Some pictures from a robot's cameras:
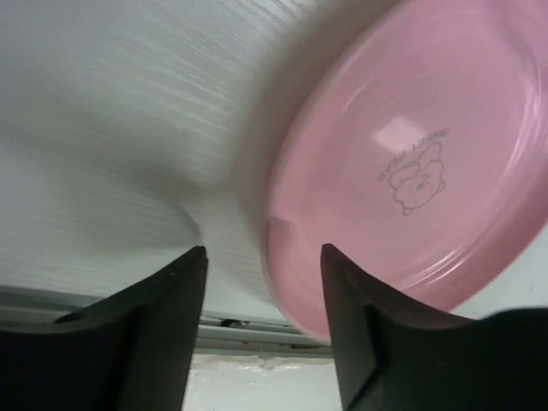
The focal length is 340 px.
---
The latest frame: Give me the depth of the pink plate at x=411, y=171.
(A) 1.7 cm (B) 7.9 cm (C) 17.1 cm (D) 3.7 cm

(C)

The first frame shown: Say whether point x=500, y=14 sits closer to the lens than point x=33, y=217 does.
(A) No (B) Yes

(A)

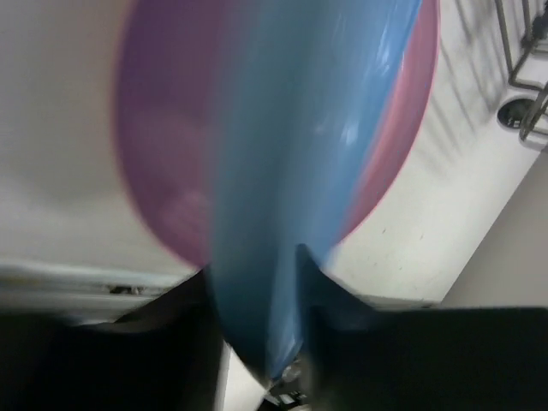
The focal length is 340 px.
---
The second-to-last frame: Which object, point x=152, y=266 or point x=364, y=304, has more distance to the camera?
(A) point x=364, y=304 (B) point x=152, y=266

(B)

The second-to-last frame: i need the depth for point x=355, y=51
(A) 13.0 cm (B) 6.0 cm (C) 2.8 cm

(A)

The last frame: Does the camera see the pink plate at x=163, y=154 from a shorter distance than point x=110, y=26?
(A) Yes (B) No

(B)

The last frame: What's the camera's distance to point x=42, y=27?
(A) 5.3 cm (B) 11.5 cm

(B)

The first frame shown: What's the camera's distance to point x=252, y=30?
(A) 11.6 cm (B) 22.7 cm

(A)

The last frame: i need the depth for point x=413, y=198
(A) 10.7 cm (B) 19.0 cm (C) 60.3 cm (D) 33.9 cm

(D)

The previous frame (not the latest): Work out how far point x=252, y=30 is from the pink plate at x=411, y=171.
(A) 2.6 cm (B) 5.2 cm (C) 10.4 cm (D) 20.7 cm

(C)

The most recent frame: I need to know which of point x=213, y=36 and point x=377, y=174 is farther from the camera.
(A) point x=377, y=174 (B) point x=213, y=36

(A)

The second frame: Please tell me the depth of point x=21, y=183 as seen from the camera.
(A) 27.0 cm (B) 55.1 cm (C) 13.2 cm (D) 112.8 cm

(C)

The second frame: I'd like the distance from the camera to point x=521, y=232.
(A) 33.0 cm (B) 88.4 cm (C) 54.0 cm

(C)

